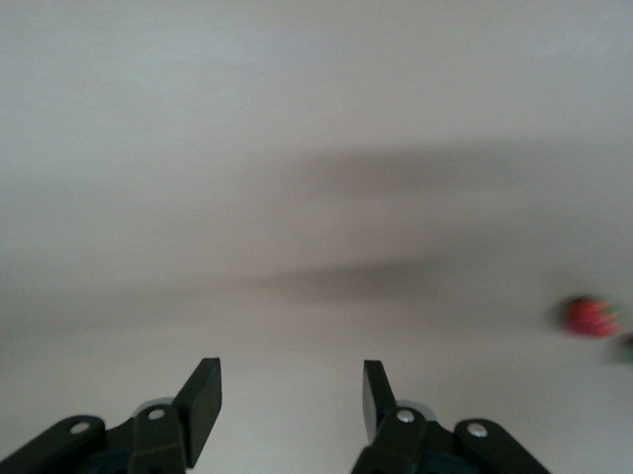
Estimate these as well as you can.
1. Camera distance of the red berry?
0.304 m.
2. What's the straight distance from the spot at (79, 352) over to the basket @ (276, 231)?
Not found.
